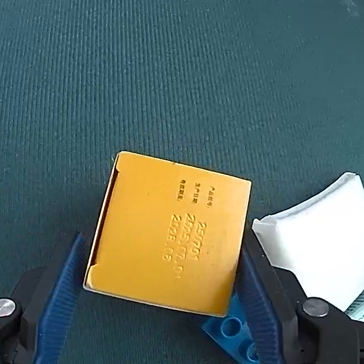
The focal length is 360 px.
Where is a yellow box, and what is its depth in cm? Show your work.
Pixel: (167, 236)
Endpoints: (98, 219), (239, 251)
Size in the image = √((239 − 98)² + (251 − 219)²) = 145 px
Real size ≈ 4.4 cm
Distance from the camera = focal length × real size / size in the image = 360 × 4.4 / 145 = 10.9 cm
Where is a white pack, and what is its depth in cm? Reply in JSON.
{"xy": [325, 242], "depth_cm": 12.8}
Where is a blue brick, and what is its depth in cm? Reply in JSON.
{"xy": [229, 332], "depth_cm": 12.3}
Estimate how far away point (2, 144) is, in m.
0.16
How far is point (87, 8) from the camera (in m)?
0.19
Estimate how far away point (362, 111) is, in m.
0.18
